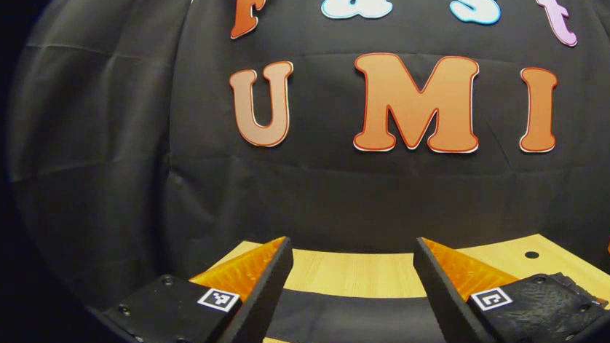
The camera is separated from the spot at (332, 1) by 0.588 meters.
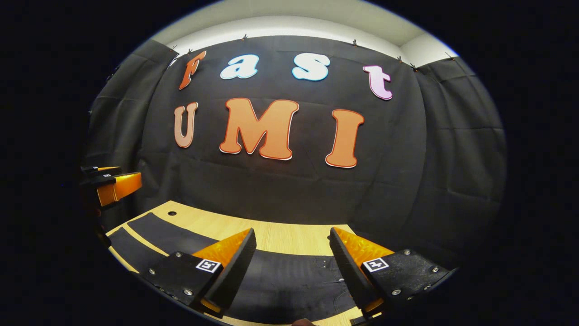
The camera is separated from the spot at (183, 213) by 0.615 meters.
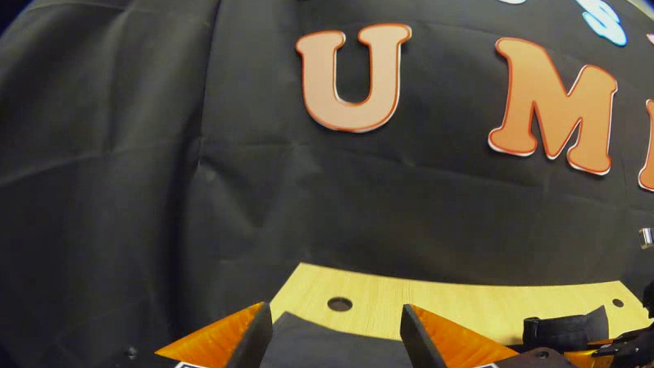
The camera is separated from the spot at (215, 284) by 0.719 meters.
